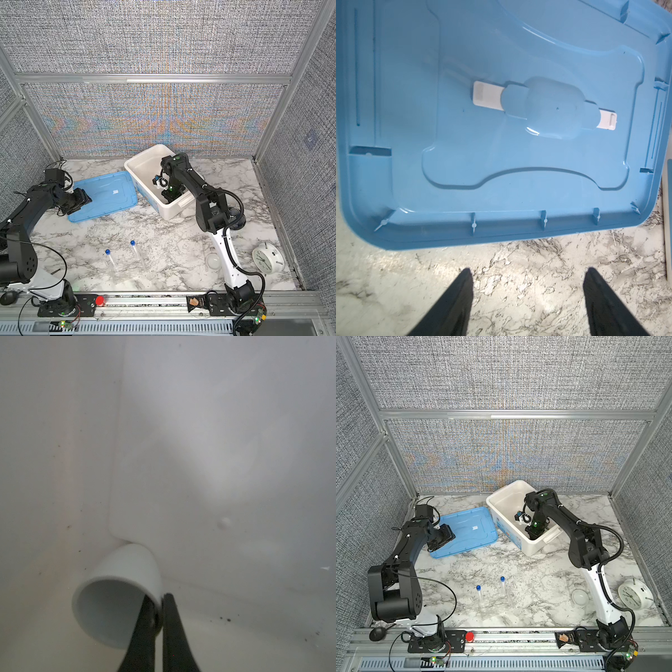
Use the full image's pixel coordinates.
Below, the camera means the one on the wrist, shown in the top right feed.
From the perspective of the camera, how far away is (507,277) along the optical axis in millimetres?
206

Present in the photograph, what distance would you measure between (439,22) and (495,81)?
2.20 inches

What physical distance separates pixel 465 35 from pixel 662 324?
516 millimetres

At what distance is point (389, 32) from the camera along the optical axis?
5.79 inches

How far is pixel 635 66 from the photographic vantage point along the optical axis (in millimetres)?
210

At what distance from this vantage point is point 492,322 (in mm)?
208

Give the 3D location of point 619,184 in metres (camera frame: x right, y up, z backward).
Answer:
(0.151, -0.020, -0.226)

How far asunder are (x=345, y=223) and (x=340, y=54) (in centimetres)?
10.4

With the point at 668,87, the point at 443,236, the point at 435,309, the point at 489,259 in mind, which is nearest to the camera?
the point at 435,309

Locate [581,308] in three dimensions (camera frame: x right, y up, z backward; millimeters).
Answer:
(107, -182, -244)

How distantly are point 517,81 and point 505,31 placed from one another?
3.9 cm

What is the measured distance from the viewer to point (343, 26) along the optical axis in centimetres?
13.7

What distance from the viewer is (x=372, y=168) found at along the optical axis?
156 millimetres

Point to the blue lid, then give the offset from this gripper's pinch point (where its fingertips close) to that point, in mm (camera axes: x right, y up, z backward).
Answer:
(512, 146), offset (-1, 73, -90)

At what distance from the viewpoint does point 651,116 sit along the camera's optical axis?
226 millimetres

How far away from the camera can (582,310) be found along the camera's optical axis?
0.804 ft

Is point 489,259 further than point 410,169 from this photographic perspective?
Yes

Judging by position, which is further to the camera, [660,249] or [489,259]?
[660,249]
